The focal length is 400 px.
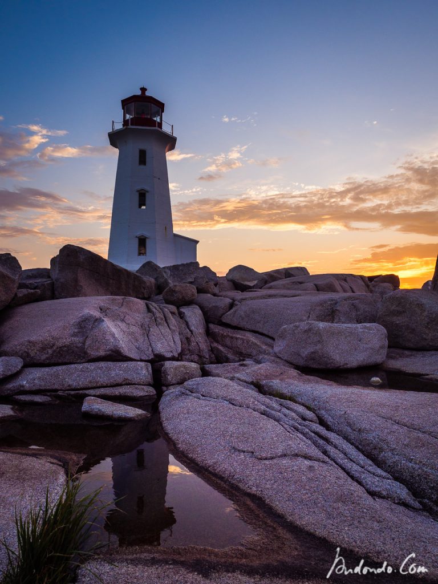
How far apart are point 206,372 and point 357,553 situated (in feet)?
28.0

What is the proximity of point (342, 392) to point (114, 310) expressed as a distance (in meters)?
7.83

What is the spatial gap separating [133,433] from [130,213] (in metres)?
29.3

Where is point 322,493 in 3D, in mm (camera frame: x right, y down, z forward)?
(1372, 2664, 5348)

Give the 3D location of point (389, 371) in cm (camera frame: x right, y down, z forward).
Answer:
(537, 251, 1273)

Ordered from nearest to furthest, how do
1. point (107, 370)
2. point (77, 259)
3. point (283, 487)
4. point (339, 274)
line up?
point (283, 487) < point (107, 370) < point (77, 259) < point (339, 274)

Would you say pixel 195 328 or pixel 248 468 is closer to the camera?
pixel 248 468

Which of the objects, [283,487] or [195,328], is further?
[195,328]

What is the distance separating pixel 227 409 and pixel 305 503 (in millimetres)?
3119

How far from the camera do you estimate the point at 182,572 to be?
3.90 meters

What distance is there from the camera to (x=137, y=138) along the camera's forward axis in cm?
3650

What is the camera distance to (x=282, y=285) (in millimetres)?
23594

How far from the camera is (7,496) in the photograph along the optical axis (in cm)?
522

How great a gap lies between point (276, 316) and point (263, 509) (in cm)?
1093

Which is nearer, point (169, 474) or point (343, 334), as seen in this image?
point (169, 474)

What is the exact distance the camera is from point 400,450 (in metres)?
6.38

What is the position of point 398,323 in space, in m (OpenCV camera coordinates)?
(6.42, 1.13, 14.41)

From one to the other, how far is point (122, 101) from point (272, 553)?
133 ft

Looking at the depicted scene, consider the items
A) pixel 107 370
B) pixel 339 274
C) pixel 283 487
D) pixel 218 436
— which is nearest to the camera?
pixel 283 487

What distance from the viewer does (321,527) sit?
4.71 m

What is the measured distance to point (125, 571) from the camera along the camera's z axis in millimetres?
3881

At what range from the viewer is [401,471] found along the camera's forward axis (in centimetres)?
605

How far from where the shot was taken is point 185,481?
614 centimetres
